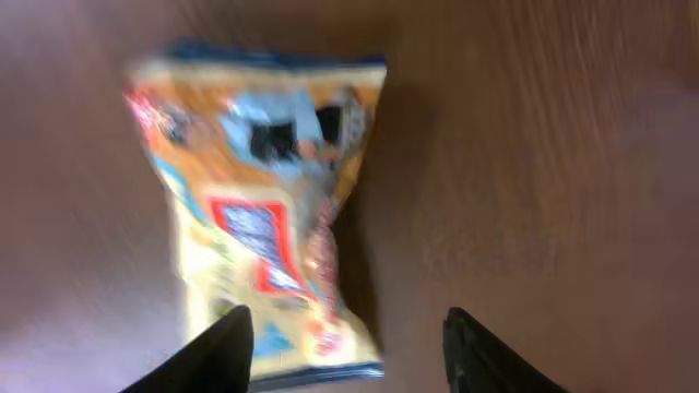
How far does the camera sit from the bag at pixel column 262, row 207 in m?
0.179 m
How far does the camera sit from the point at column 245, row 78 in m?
0.159 m
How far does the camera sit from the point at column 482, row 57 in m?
0.209 m
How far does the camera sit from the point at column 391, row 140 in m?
0.220 m
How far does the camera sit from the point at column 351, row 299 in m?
0.248 m
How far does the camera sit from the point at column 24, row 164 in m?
0.219 m
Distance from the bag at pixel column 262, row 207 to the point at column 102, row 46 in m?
0.138 m
